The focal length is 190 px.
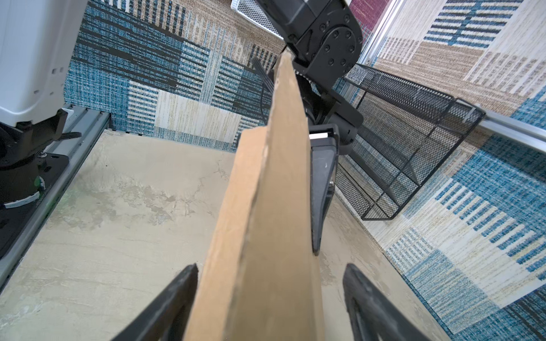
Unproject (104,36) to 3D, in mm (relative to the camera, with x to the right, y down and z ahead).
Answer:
(-392, -292, 454)

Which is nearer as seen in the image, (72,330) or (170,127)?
(72,330)

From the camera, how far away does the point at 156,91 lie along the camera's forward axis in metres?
0.55

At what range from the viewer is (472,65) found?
458mm

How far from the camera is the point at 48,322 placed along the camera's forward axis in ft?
0.67

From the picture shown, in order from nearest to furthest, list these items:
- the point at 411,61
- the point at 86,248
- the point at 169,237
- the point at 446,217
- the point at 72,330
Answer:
the point at 72,330
the point at 86,248
the point at 169,237
the point at 446,217
the point at 411,61

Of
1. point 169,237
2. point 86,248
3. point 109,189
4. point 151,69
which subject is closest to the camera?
point 86,248

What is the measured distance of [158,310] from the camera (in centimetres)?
6.6

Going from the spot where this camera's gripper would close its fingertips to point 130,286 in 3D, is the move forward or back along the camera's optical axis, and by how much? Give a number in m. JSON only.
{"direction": "forward", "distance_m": 0.163}

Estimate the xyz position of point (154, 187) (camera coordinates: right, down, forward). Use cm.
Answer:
(-24.1, 3.8, 40.0)

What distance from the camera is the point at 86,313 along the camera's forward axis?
22.1cm

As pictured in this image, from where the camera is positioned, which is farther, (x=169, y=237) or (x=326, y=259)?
(x=326, y=259)

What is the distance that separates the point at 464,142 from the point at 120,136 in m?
0.84

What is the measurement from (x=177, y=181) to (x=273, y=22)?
366 millimetres

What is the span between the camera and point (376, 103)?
25.78 inches

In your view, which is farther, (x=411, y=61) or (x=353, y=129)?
(x=411, y=61)

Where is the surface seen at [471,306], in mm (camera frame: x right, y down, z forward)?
(437, 281, 414)

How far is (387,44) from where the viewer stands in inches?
25.47

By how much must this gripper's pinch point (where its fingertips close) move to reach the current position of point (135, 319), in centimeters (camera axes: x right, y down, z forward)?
(-4.3, -0.4, -3.2)

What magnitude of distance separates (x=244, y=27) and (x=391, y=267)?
0.73 m

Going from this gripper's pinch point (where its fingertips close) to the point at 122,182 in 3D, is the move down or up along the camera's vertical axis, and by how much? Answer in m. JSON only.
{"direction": "up", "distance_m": 0.024}

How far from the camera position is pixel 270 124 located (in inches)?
2.95

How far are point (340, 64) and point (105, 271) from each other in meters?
0.38

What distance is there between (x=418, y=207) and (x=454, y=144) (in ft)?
0.57

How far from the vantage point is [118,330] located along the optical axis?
0.725 ft

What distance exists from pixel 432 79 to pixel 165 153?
2.443 feet

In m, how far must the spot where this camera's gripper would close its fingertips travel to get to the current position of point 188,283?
0.04
